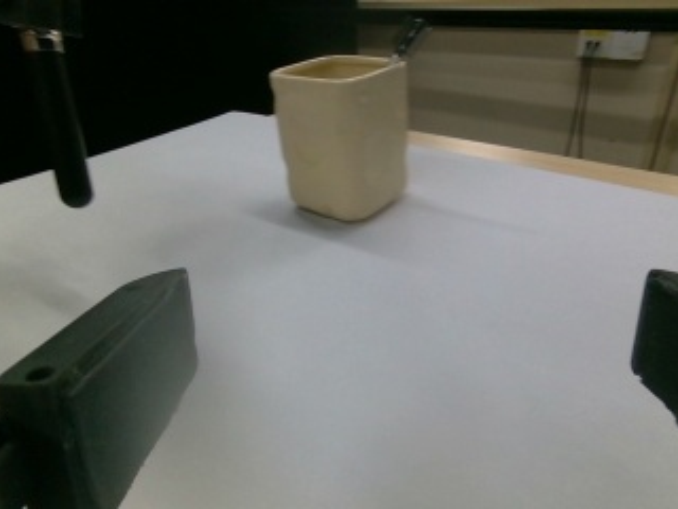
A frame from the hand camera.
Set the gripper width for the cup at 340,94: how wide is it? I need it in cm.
9.4 centimetres

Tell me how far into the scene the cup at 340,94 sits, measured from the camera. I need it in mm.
299 millimetres

